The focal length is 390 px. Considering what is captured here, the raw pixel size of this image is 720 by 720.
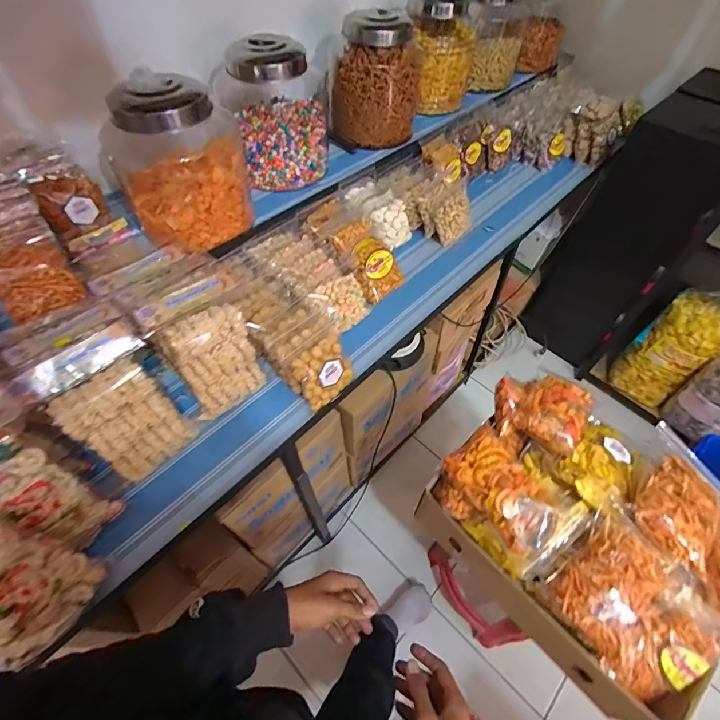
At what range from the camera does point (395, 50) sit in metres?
1.041

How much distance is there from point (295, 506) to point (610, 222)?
1532mm

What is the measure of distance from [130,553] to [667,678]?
88.4cm

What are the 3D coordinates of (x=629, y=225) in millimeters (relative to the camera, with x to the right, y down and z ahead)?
(1011, -505, 1458)

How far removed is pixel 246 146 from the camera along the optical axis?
101.4cm

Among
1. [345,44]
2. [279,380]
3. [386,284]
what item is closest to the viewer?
[279,380]

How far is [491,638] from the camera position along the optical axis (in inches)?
44.85

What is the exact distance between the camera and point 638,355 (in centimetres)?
155.9

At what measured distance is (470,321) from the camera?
1269mm

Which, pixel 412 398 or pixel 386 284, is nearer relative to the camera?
pixel 386 284

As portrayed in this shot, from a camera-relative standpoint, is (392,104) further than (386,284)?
Yes

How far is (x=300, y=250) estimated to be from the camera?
0.960 meters

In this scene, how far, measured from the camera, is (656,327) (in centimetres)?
149.8

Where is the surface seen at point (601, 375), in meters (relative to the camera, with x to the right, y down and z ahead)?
(1.076, 0.068, 1.735)

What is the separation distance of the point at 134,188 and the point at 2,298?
336mm

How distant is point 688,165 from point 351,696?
1760 millimetres

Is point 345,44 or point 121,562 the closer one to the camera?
point 121,562

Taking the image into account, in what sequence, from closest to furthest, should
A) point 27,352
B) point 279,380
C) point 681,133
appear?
point 27,352 → point 279,380 → point 681,133

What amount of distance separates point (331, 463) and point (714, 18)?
209.2cm

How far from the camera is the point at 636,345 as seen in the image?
5.158 ft

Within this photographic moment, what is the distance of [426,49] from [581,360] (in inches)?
54.53

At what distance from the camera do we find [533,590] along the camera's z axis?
0.699 m

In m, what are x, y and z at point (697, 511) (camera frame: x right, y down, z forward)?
(0.553, 0.248, 0.637)
